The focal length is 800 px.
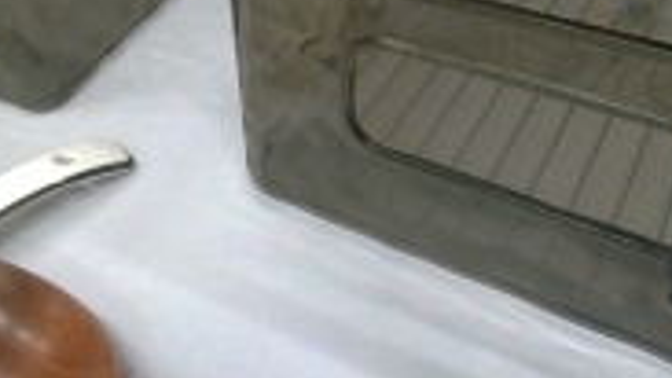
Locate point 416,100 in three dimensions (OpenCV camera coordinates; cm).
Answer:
(2.4, -2.7, 24.7)

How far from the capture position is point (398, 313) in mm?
198

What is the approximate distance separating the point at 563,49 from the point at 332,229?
3.44 inches

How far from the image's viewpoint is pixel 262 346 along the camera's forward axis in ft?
0.625

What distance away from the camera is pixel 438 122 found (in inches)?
9.48

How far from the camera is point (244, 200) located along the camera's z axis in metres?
0.223

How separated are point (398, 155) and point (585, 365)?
2.34 inches

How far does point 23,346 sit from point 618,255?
125 mm

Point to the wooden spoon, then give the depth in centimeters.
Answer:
[12, 368], 16.7 centimeters

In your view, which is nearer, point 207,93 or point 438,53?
point 438,53

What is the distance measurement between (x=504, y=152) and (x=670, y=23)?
86mm

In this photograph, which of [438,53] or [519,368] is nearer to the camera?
[438,53]

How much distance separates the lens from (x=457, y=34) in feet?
0.511

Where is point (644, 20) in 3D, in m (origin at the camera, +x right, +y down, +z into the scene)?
(0.100, -0.056, 0.276)

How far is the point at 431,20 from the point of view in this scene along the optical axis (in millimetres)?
156

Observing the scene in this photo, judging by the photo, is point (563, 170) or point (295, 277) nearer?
point (295, 277)

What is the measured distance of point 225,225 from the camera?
0.216 meters

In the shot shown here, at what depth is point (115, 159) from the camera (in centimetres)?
22.2
